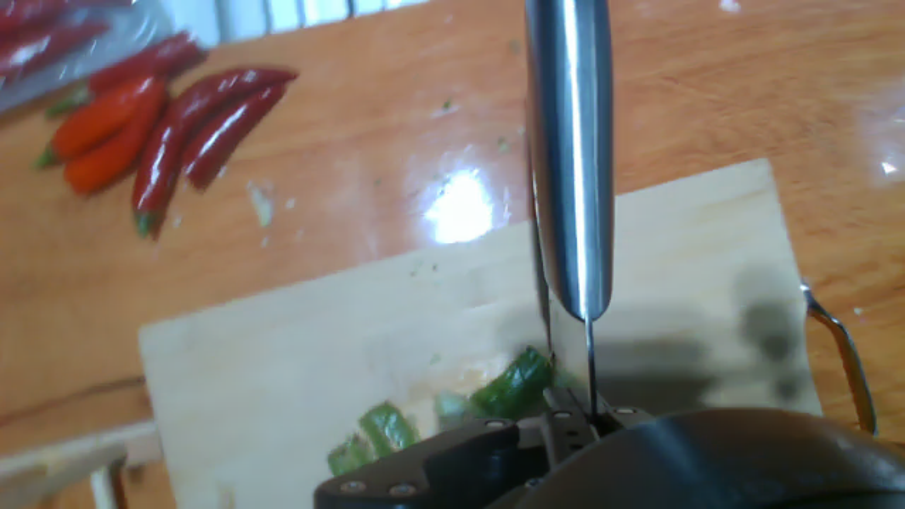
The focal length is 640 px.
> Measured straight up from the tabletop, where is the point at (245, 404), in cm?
1.8
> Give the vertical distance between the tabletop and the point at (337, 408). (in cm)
1.8
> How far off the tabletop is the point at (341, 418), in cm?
1.8
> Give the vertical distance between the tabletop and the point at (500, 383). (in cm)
1.7
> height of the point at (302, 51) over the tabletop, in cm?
0.0
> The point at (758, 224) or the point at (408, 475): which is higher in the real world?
point at (408, 475)
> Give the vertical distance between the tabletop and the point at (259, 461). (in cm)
1.8
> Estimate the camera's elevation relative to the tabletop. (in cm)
34.3
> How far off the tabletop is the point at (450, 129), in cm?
0.0
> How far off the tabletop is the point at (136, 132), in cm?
1.7
